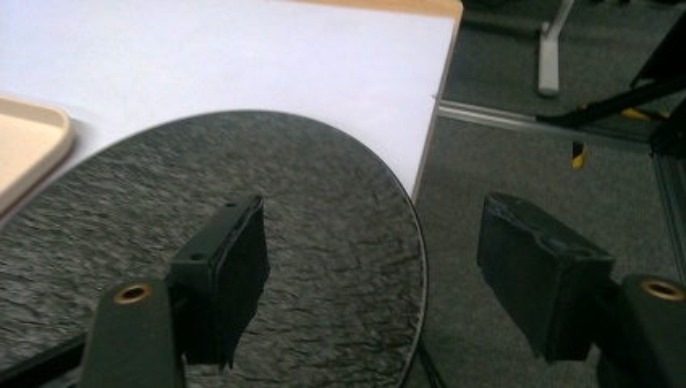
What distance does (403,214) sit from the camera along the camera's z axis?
170 mm

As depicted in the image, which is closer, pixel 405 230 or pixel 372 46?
pixel 405 230

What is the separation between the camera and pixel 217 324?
69mm

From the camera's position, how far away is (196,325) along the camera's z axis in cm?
6.9

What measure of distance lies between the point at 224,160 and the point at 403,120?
0.409 feet

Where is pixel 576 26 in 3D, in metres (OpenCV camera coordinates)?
(1.077, -0.769, 1.602)

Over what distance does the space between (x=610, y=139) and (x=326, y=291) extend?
130.4 centimetres

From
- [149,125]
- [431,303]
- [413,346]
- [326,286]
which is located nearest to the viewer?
[413,346]

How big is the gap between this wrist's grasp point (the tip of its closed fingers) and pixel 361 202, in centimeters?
6.8

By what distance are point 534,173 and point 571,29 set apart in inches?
38.24

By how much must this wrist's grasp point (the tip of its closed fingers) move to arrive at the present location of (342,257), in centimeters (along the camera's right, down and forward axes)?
(-0.9, 2.4, 5.4)

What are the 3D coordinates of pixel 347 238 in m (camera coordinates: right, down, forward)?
(0.002, 0.022, 0.172)

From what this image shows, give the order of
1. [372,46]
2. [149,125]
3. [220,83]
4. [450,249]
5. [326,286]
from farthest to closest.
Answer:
[450,249] > [372,46] > [220,83] > [149,125] > [326,286]

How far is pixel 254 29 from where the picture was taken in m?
0.336

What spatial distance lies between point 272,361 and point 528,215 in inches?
4.41

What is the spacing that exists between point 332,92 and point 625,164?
3.958 ft

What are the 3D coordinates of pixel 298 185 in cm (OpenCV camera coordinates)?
(-2.4, -0.5, 19.6)

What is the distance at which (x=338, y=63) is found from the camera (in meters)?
0.296

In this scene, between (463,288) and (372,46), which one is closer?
(372,46)

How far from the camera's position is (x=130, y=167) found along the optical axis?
0.665ft

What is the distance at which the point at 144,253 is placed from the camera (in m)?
0.175

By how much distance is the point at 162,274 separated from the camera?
0.554ft

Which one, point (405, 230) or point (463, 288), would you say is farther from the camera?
point (463, 288)

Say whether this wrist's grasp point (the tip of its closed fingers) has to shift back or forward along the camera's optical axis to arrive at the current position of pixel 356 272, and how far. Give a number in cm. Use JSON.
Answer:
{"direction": "forward", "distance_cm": 4.7}

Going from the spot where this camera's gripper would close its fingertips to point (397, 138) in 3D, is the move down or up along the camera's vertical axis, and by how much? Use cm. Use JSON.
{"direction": "up", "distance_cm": 4.4}

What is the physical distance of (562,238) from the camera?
2.86 inches

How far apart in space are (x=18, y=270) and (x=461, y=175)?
1.039 metres
